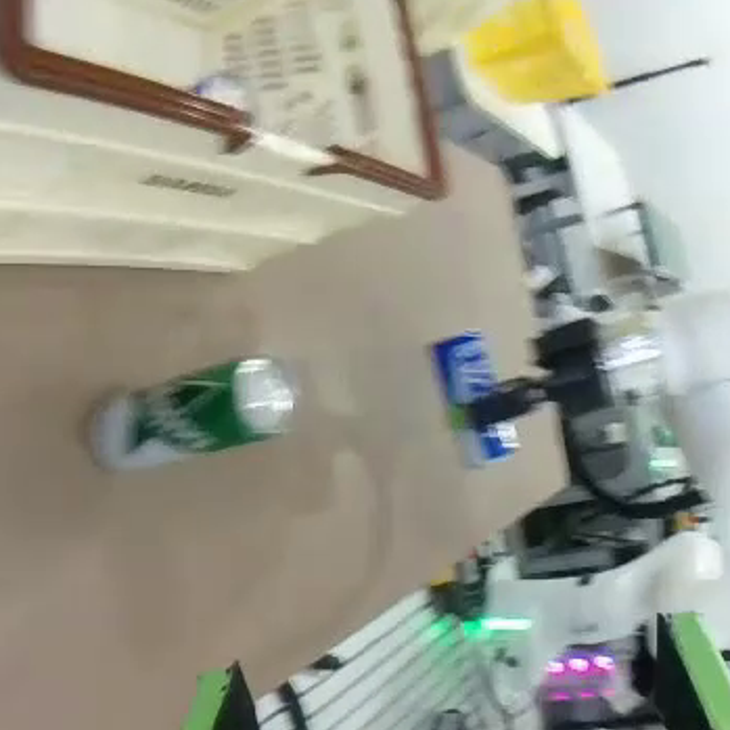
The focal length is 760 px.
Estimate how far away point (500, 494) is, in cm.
107.3
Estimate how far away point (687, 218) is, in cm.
444.7
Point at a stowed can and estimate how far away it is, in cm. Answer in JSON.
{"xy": [237, 402], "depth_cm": 41.9}
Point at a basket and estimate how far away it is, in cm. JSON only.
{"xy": [224, 47], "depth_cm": 62.0}
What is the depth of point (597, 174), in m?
3.064
